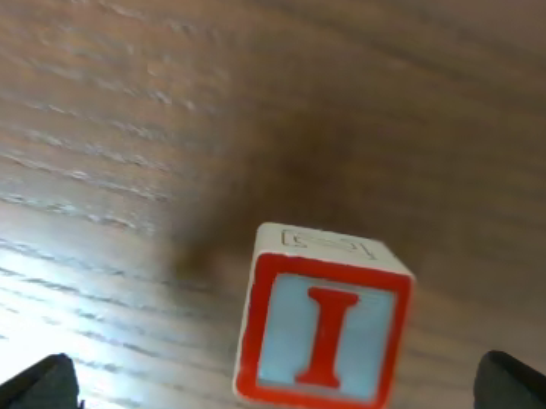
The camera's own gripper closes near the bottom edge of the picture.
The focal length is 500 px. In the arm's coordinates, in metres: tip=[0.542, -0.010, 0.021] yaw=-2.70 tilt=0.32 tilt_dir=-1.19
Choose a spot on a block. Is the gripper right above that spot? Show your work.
Block: pixel (329, 291)
Where the gripper would land: (268, 391)
Offset right in the image ≈ 0.011 m
Offset up in the image ≈ 0.021 m
Image right, in the arm's axes = (cos(yaw), sin(yaw)) = (cos(-2.70), sin(-2.70)) = (-0.904, -0.427)
Image up, in the arm's axes = (-sin(yaw), cos(yaw)) = (0.427, -0.904)
Move = offset right · image right + offset up · image up = 0.011 · (-0.904, -0.427) + 0.021 · (0.427, -0.904) = (-0.001, -0.024) m
Target = tip + move = (0.542, -0.010) + (-0.001, -0.024) = (0.541, -0.034) m
Distance to move = √((-0.001)² + (-0.024)²) = 0.024 m
Lined up (within 0.02 m)? 0.024 ≥ 0.02, so no
